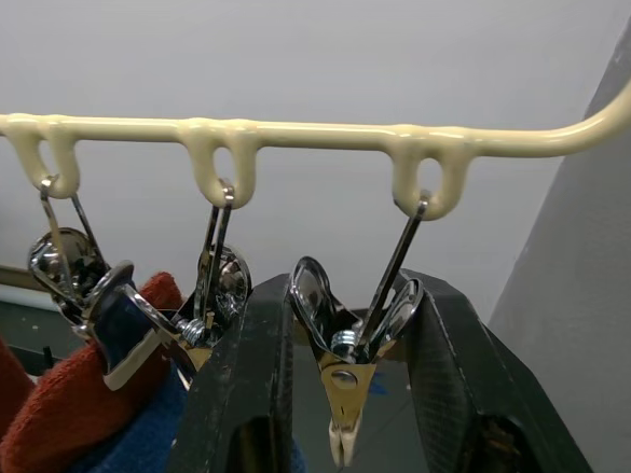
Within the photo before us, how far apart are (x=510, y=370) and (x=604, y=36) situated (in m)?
0.81

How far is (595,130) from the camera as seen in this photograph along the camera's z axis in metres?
0.07

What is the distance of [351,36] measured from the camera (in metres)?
0.71

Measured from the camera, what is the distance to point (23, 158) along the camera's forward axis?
0.291ft

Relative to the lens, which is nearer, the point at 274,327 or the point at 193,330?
the point at 274,327

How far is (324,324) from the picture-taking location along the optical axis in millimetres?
95

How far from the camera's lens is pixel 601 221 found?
66.2cm

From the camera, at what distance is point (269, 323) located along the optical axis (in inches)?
2.97

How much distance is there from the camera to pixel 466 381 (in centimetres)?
6.4

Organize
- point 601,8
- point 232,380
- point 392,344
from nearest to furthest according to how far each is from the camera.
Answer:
1. point 232,380
2. point 392,344
3. point 601,8

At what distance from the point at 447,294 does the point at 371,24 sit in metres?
0.71

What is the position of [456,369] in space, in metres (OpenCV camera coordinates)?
(0.022, 0.021, 0.067)

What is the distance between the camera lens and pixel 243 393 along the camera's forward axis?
0.06 metres

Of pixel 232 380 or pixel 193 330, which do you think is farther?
pixel 193 330

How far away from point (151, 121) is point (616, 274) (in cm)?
74.4

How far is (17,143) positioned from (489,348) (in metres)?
0.10

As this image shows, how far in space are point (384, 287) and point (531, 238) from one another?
833 mm

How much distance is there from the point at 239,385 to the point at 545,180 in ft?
2.89

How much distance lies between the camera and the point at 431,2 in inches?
26.20

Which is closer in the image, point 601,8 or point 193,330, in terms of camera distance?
point 193,330

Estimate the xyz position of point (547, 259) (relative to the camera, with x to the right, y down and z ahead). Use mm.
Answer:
(430, 42, 781)

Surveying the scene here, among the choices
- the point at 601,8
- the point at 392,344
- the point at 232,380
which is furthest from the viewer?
the point at 601,8

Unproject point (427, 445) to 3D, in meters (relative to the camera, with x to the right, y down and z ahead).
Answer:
(0.021, 0.039, 0.078)
